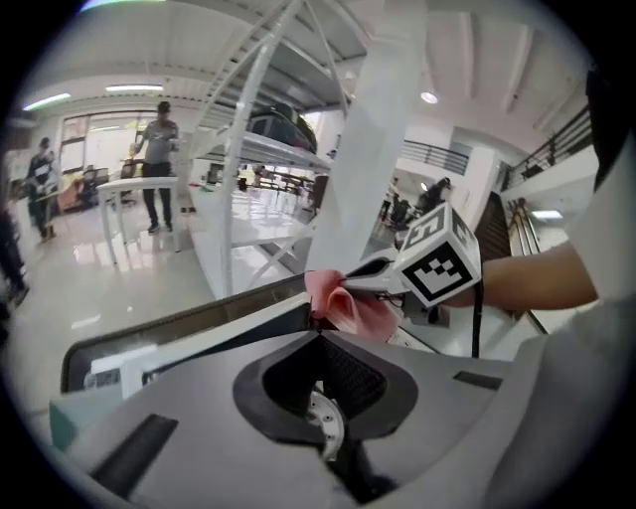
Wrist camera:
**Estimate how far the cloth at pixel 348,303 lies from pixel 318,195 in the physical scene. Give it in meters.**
1.095 meters

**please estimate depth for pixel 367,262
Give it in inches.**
9.7 inches

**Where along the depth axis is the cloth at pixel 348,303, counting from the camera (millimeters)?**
194 millimeters

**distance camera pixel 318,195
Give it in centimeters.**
114.6 centimeters

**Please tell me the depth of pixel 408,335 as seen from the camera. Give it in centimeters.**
18.8 centimeters

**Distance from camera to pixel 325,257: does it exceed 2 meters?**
no

